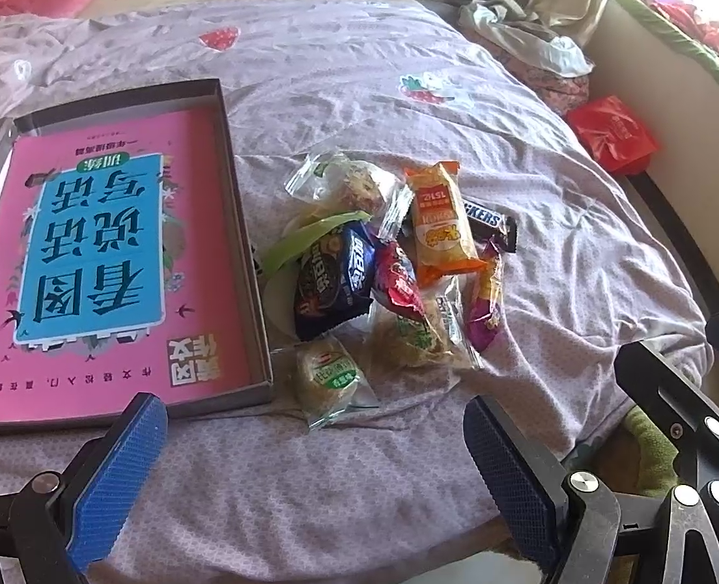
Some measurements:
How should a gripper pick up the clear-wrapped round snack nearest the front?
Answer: Gently, without crushing it
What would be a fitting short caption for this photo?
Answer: Wrapped snacks beside a boxed book
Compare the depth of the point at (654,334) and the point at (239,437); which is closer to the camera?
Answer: The point at (239,437)
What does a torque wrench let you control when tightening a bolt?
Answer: It lets you control how much turning force is applied to the bolt.
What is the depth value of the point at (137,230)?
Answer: About 260 millimetres
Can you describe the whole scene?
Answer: A pile of individually wrapped snacks sits on a pale, patterned bed cover. To the left is an open dark-edged box holding a pink book with a blue panel of Chinese characters. Black and blue gripper fingers reach in from the bottom, and there are bags and a red item in the background.
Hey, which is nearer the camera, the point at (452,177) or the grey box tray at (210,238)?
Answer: The grey box tray at (210,238)
